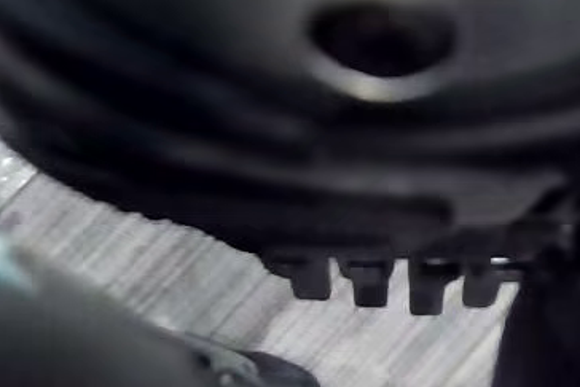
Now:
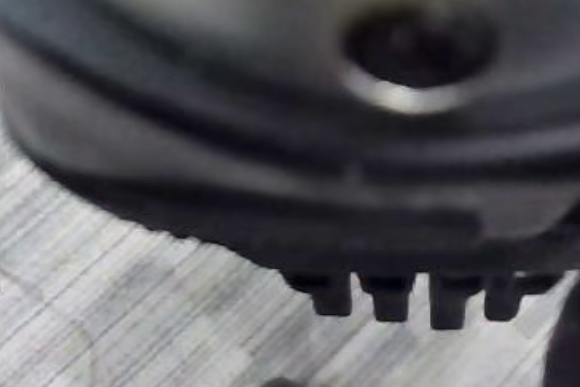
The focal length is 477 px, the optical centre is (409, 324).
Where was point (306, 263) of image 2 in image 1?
on the gripper
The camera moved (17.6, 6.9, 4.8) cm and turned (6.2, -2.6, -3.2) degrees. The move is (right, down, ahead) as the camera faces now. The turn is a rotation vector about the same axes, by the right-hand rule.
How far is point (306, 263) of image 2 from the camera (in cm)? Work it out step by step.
Match in image 1: it moves with the camera, so can't triangulate
Estimated depth ≈ 8.5 cm
